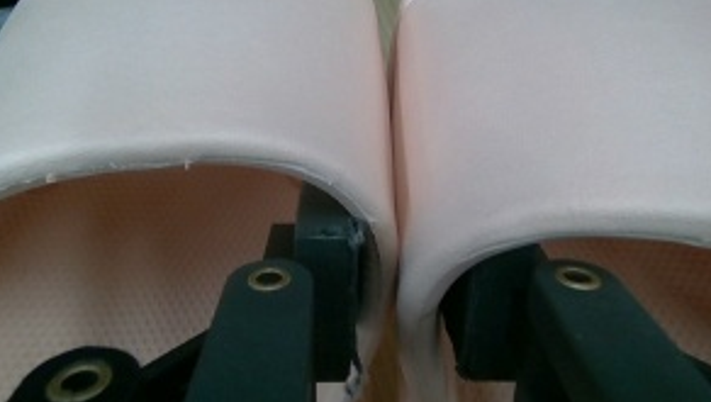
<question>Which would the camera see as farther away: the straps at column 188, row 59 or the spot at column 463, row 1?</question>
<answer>The spot at column 463, row 1, I'd say.</answer>
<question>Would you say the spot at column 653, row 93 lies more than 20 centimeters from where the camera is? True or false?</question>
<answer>false</answer>
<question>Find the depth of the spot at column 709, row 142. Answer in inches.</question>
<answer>Maybe 2.9 inches.</answer>
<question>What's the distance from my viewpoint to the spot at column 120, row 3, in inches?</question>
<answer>About 3.8 inches from the camera.</answer>
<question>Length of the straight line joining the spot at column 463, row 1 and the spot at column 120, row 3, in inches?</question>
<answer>Around 2.8 inches.</answer>
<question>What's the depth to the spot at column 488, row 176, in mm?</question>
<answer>Around 79 millimeters.</answer>
